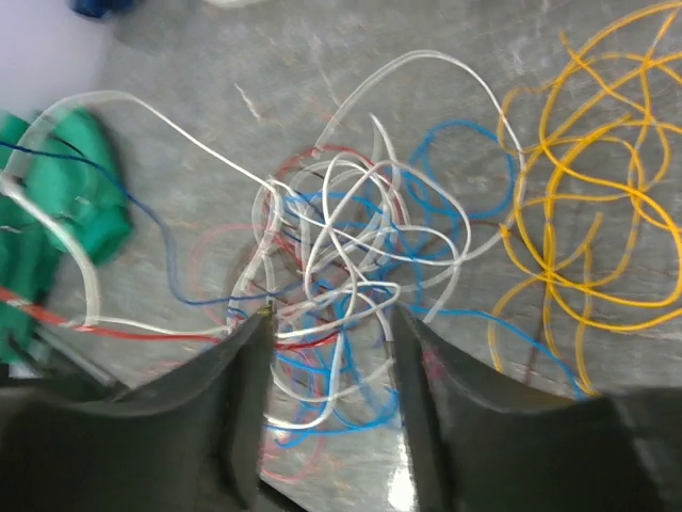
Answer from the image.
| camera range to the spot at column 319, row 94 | 37 centimeters. |
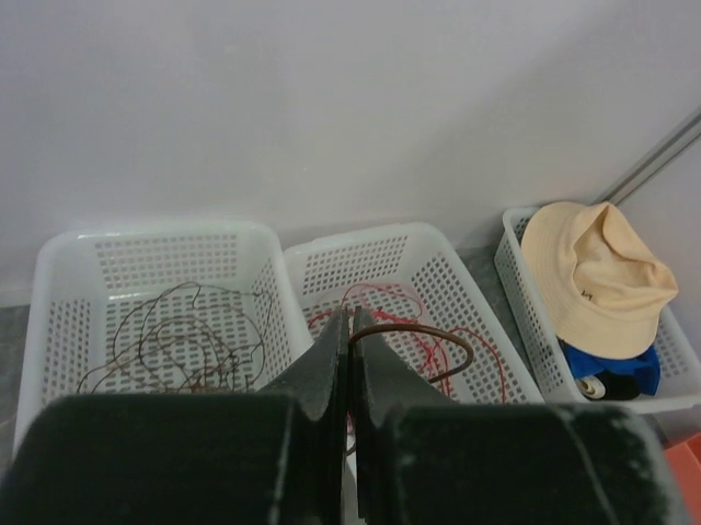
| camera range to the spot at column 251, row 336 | 57 centimeters. |
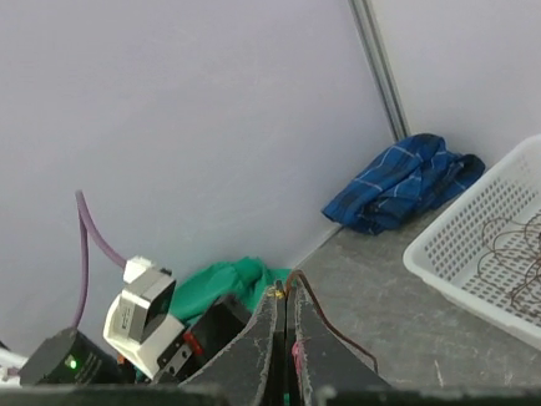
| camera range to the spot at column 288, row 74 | 91 centimeters. |
